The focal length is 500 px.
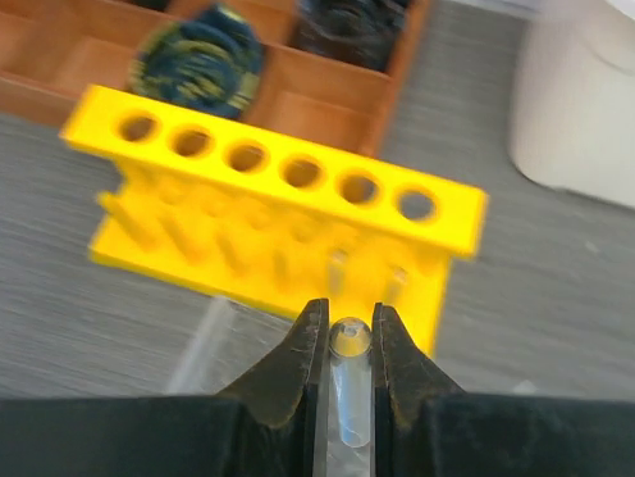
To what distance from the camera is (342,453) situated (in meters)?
0.297

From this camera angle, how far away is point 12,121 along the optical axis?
1.301 feet

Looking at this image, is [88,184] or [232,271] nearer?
[232,271]

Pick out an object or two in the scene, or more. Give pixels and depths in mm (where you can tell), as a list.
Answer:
- grey table (610,296): 336 mm
- clear glass tube (348,398)
- orange tray (21,26)
- yellow tube rack (279,187): 268 mm

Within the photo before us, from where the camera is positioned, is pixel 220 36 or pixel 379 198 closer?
pixel 379 198

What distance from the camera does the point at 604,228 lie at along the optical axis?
358 mm

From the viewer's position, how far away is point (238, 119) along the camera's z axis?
13.06 inches

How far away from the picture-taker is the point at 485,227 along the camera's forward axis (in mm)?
359

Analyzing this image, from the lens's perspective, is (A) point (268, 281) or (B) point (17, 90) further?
(B) point (17, 90)

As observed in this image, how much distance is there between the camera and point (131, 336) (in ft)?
1.078

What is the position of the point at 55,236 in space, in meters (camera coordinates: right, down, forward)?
(-0.179, -0.001, 0.357)

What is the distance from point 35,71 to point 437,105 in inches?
11.87

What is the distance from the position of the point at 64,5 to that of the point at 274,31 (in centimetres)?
15.7

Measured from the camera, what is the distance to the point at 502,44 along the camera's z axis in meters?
0.431

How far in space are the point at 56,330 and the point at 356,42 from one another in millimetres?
271

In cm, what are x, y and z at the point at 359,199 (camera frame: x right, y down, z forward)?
(2.3, -2.1, 27.9)

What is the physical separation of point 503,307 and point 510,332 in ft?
0.059

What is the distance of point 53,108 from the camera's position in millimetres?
365
